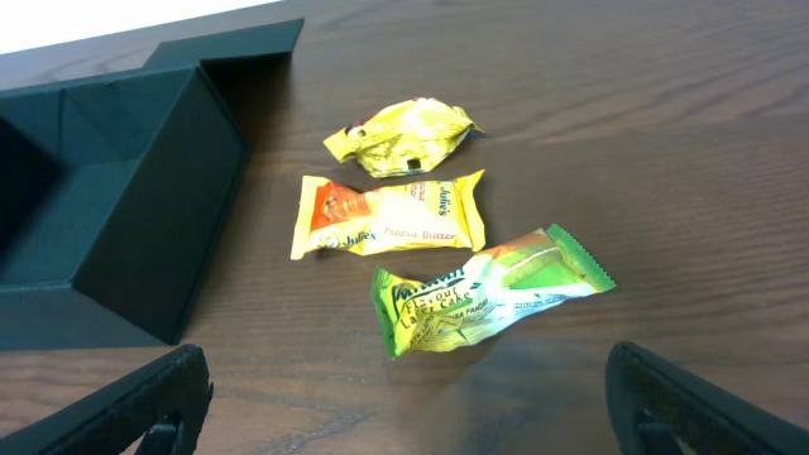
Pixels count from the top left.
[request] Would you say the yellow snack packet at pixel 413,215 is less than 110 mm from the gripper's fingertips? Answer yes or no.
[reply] no
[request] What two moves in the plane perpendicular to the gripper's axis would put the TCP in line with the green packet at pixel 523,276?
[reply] right by 62 mm, down by 39 mm
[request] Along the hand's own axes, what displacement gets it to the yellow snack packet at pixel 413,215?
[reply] right by 7 mm, down by 28 mm, forward by 160 mm
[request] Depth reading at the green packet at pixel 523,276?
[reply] roughly 209 mm
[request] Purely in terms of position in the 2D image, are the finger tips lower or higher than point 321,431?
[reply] higher
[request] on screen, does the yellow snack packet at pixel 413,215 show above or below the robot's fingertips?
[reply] above
